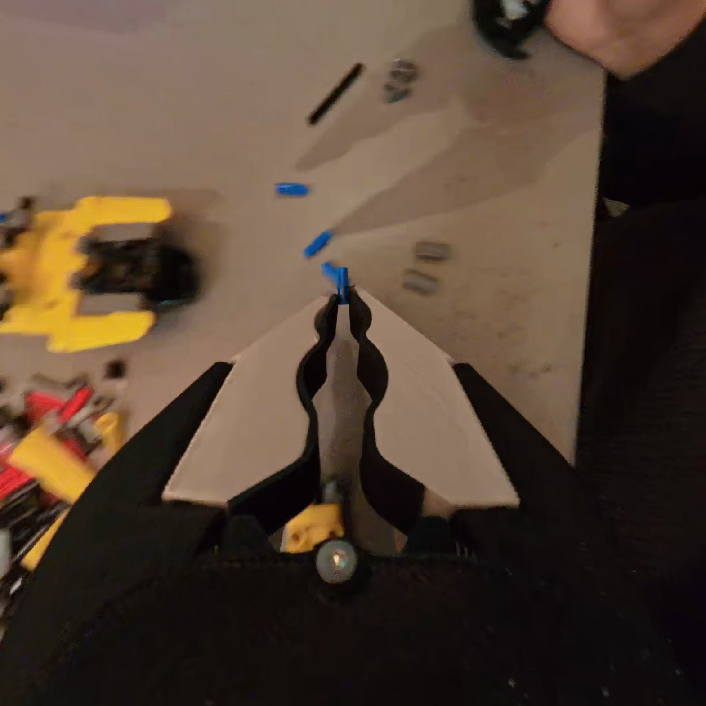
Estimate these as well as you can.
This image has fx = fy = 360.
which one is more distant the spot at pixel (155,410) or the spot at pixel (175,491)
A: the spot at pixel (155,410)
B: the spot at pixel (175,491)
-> A
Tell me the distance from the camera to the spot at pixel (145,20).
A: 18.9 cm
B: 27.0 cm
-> A
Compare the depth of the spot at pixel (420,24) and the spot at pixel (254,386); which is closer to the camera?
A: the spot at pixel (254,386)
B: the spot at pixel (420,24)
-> A
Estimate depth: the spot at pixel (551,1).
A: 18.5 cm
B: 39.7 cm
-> A
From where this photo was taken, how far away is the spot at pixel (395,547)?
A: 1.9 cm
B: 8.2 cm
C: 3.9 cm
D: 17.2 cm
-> D
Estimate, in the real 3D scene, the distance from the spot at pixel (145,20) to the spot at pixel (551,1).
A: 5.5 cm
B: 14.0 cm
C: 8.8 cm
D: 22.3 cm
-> D
